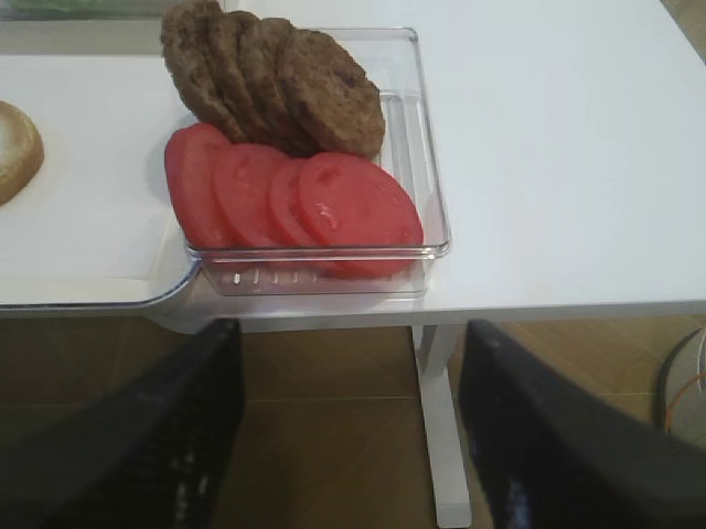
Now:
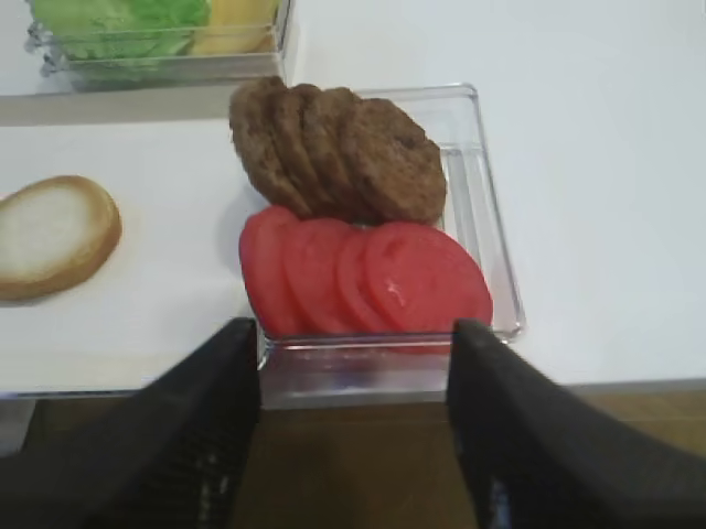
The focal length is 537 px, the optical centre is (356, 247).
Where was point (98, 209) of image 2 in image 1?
[18, 134]
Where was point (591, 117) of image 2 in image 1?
[526, 73]
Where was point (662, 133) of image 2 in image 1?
[590, 91]
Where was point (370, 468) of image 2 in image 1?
[309, 445]
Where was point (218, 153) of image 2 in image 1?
[153, 88]
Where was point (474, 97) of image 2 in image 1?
[415, 40]
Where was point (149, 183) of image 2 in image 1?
[77, 114]
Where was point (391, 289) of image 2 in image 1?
[323, 212]
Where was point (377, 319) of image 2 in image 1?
[308, 238]
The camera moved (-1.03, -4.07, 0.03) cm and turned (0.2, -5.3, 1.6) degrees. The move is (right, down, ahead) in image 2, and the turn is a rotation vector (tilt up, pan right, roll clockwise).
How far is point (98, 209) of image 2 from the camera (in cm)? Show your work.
In image 1: (18, 134)
Lens distortion: small
Corrected for the turn = (18, 134) rotated by (-0.2, 5.3, -1.6) degrees = (81, 150)
Parallax in y = 150 − 209 = -59 px
Pixels from centre = 150 − 247 = -97 px
Depth = (focal length × move down − pixels from centre × move ahead) ÷ parallax = (537 × (-4.07) − (-97) × 0.03) ÷ (-59) = (-2185.59 − (-2.91)) ÷ (-59) = -2182.68 ÷ (-59) = 37.0 cm
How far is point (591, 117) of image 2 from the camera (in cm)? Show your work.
In image 1: (526, 73)
Lens distortion: small
Corrected for the turn = (526, 73) rotated by (-0.2, 5.3, -1.6) degrees = (577, 64)
Parallax in y = 64 − 117 = -53 px
Pixels from centre = 64 − 247 = -183 px
Depth = (focal length × move down − pixels from centre × move ahead) ÷ parallax = (537 × (-4.07) − (-183) × 0.03) ÷ (-53) = (-2185.59 − (-5.49)) ÷ (-53) = -2180.1 ÷ (-53) = 41.1 cm
